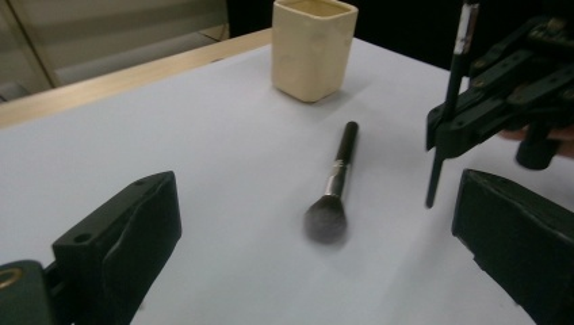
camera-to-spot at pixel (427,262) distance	23.0 centimeters.
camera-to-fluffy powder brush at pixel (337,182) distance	26.1 centimeters.
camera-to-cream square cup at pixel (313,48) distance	32.9 centimeters.
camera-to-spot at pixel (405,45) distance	91.9 centimeters.
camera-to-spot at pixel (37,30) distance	112.3 centimeters.
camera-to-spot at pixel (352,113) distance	37.9 centimeters.
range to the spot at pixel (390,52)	53.6 centimeters.
